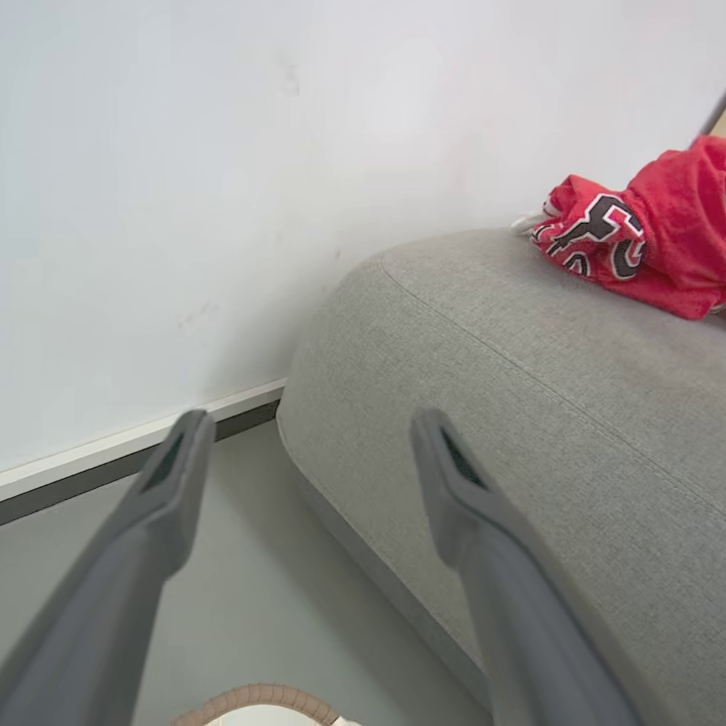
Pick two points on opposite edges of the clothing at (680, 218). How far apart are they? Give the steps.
Physical size ≈ 13.0 cm
Opposite edges: (649, 305), (711, 136)
Apparent size = √((711 − 649)² + (305 − 136)²) = 180 px
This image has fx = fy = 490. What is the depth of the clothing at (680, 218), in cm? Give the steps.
Depth = focal length × physical size ÷ apparent size = 490 × 13.0 ÷ 180 = 35.4 cm
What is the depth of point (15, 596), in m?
0.456
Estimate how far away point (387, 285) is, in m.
0.425
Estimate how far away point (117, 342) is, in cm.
47.1
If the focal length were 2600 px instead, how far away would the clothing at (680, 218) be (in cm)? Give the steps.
Depth = focal length × physical size ÷ apparent size = 2600 × 13.0 ÷ 180 = 187.8 cm
